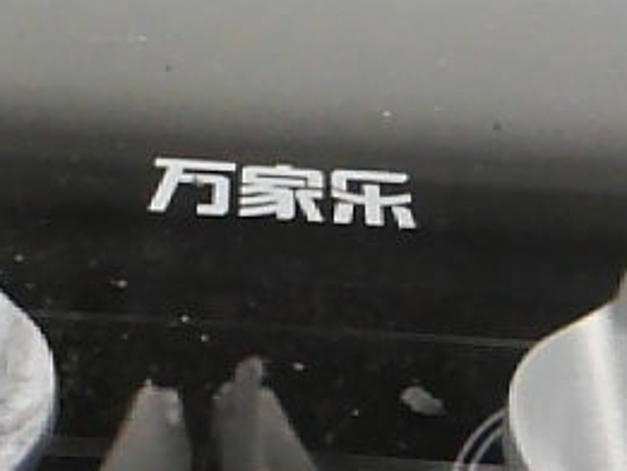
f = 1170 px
Work out which of pixel (207,183) and pixel (142,347) is closer to the camera. -> pixel (142,347)
Find the depth of pixel (460,342). Use cm. A rough figure will do. Just the number. -> 18
What's the z-distance of pixel (409,306) from the camera in cm? A rough figure will do. Just the number. -> 19
Say the depth of pixel (568,431). Use cm. A rough figure will do. Just the number. -> 14
Please report the distance between the lens and pixel (363,227). Use cm. A rough figure will do. Just the number. -> 20
Estimate how far from the lens pixel (424,227) is. Use cm. A rough figure will do. Just the number. -> 20
